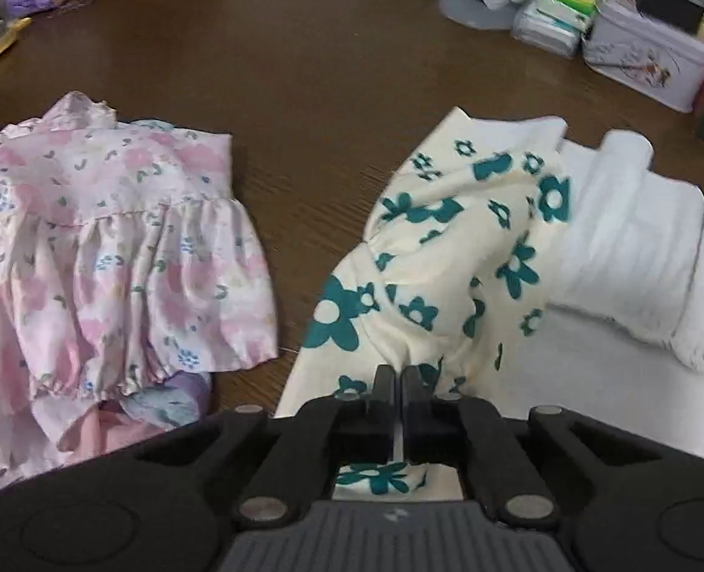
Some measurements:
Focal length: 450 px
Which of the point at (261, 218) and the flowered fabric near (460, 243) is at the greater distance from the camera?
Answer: The point at (261, 218).
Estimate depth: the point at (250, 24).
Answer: About 385 mm.
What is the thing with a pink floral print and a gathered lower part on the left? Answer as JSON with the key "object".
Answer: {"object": "piece of clothing"}
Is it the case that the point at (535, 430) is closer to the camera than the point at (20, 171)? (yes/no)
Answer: Yes.
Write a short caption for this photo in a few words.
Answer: Gripper above fabrics on a brown surface
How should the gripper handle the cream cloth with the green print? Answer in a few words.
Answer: Pinch a fold and lift gently.
